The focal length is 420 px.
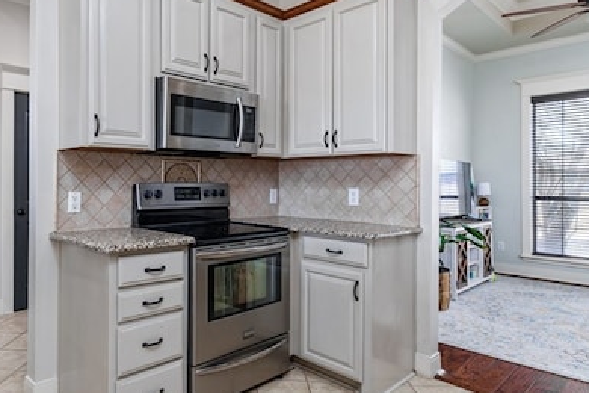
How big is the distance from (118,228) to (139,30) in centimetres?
112

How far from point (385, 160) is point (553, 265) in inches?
155

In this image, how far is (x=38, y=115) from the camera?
78.2 inches

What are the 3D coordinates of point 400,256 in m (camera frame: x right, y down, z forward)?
(0.60, 0.35, 2.63)

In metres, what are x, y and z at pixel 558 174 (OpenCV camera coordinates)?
(3.15, -0.29, 5.82)

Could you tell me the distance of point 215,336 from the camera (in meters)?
2.13

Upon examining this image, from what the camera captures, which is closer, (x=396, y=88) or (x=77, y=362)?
(x=77, y=362)

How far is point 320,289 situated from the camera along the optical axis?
2562mm

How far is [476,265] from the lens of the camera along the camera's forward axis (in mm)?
5332

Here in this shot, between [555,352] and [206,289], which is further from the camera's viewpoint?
[555,352]

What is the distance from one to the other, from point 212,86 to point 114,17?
0.67 meters

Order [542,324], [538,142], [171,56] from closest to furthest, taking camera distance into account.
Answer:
[171,56]
[542,324]
[538,142]

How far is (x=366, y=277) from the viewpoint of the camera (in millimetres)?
2380

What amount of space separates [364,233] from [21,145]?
10.4 ft

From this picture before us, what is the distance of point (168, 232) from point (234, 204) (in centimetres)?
91

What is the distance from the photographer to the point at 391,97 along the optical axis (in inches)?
101

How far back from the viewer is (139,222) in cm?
244

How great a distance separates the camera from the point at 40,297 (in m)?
2.02

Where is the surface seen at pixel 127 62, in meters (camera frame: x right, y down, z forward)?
(-0.88, -0.70, 2.06)

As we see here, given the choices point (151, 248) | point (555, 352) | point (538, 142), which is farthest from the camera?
point (538, 142)

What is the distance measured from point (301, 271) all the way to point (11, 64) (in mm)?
3077

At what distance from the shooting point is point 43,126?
2006 millimetres

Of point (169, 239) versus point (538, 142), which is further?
point (538, 142)
